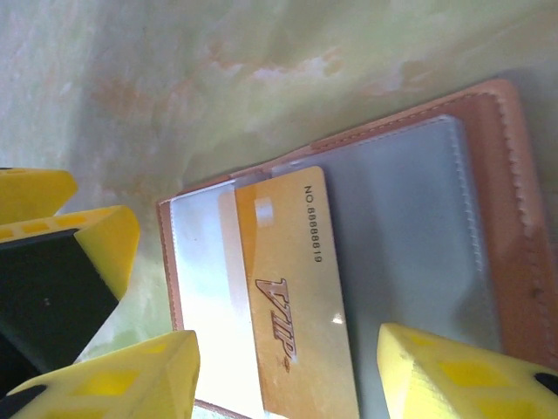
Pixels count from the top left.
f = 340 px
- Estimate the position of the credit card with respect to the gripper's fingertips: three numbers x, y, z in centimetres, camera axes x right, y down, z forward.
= (0.2, -0.5, 3.0)
